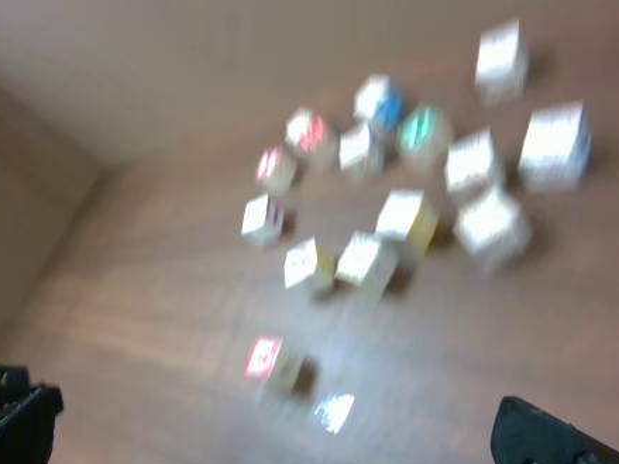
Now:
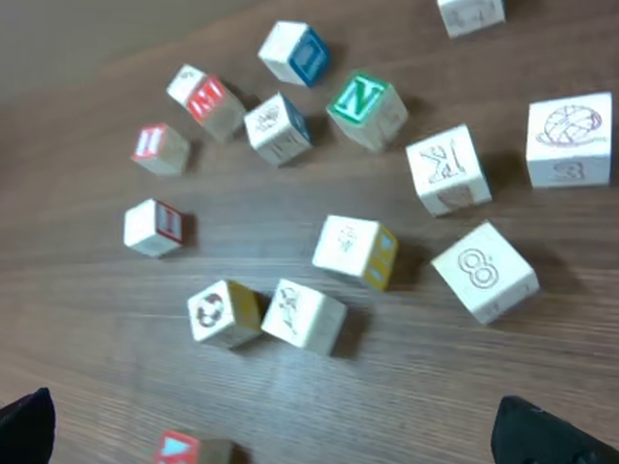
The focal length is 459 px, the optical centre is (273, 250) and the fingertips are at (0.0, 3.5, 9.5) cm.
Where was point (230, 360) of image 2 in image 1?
[310, 305]
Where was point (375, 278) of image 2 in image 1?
[418, 241]
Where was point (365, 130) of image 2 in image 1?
[421, 154]
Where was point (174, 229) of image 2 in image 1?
[278, 219]
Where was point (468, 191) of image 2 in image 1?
[485, 179]
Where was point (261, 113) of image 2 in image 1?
[351, 136]
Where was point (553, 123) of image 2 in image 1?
[543, 124]
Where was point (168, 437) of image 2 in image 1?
[260, 338]
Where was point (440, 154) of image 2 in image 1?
[468, 151]
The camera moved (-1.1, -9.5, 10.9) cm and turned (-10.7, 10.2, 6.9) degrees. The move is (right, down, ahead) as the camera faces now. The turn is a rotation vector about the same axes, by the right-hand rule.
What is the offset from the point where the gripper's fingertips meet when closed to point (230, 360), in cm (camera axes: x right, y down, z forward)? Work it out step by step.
Match in image 1: (310, 305)
Lens distortion: small
With the camera's turn undone = (310, 305) rotated by (10.7, -10.2, -6.9) degrees = (229, 219)
Disparity in y = 219 − 360 = -141 px
Pixels from centre = 219 − 250 = -31 px
Depth = (focal length × move down − pixels from centre × move ahead) / disparity = (459 × (-9.5) − (-31) × 10.9) / (-141) = (-4360.5 − (-337.9)) / (-141) = -4022.6 / (-141) = 28.5 cm
Right of the camera = (x − centre x) × depth / focal length = (230 − 273) × 28.5 / 459 = -2.7 cm
Down from the camera = (y − centre y) × depth / focal length = (360 − 250) × 28.5 / 459 = 6.8 cm
Offset = (right, down, depth) − fingertips = (-2.7, 6.8, 28.5) − (0.0, 3.5, 9.5) = (-2.7, 3.3, 19.0) cm
Would the fingertips close on that exact spot? no
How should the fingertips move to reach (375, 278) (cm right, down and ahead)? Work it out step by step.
Match in image 1: (418, 241)
Lens distortion: small
With the camera's turn undone = (418, 241) rotated by (10.7, -10.2, -6.9) degrees = (327, 144)
Disparity in y = 144 − 278 = -134 px
Pixels from centre = 144 − 250 = -106 px
Depth = (focal length × move down − pixels from centre × move ahead) / disparity = (459 × (-9.5) − (-106) × 10.9) / (-134) = (-4360.5 − (-1155.4)) / (-134) = -3205.1 / (-134) = 23.9 cm
Right of the camera = (x − centre x) × depth / focal length = (375 − 273) × 23.9 / 459 = 5.3 cm
Down from the camera = (y − centre y) × depth / focal length = (278 − 250) × 23.9 / 459 = 1.5 cm
Offset = (right, down, depth) − fingertips = (5.3, 1.5, 23.9) − (0.0, 3.5, 9.5) = (5.3, -2.0, 14.4) cm
Would the fingertips close on that exact spot? no
